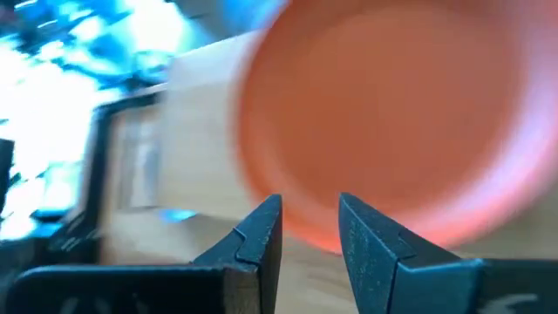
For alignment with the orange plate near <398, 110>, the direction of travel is right.
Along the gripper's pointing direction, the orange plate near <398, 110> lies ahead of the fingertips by 10 cm.
